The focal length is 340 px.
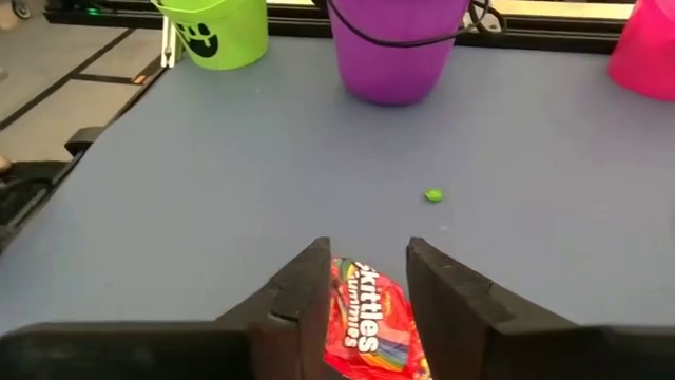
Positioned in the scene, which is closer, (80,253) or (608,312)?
(608,312)

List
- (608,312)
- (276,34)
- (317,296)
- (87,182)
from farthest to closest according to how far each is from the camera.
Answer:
(276,34), (87,182), (608,312), (317,296)

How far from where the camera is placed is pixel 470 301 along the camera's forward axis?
67mm

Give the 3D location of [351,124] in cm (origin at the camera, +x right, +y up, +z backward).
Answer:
(1.3, 7.4, -37.4)

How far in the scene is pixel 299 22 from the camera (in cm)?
51.0

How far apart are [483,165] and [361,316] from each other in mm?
203

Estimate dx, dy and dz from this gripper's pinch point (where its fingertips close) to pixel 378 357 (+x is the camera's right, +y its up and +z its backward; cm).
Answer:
(1.2, -7.7, -8.6)

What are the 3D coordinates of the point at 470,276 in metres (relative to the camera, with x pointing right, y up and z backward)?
(0.030, -0.019, -0.078)

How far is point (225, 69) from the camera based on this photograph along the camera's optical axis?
1.485ft

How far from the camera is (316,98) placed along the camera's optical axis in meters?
0.407

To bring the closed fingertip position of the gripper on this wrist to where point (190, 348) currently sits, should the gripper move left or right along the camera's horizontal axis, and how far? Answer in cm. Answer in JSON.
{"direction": "left", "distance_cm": 2.6}

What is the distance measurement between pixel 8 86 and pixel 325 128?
2606 mm

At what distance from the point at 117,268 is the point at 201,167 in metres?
0.117

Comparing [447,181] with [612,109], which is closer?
[447,181]

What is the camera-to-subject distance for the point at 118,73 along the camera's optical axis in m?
2.090

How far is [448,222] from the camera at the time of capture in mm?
287

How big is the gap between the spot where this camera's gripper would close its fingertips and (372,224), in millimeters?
178

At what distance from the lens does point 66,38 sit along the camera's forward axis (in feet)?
7.960

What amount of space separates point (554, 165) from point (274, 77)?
0.336m

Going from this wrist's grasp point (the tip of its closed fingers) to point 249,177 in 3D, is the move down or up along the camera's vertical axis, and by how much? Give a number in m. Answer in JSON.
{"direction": "up", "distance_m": 0.032}

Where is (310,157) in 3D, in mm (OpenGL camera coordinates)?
(-29, 34, -342)

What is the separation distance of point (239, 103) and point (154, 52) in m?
2.331

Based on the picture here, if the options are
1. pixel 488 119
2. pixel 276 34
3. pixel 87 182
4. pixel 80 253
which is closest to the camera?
pixel 80 253

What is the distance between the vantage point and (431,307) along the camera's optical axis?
3.32 inches

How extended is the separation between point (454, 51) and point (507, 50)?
0.247 ft

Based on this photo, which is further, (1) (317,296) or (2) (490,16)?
(2) (490,16)

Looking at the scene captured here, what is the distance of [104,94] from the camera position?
194.0 cm
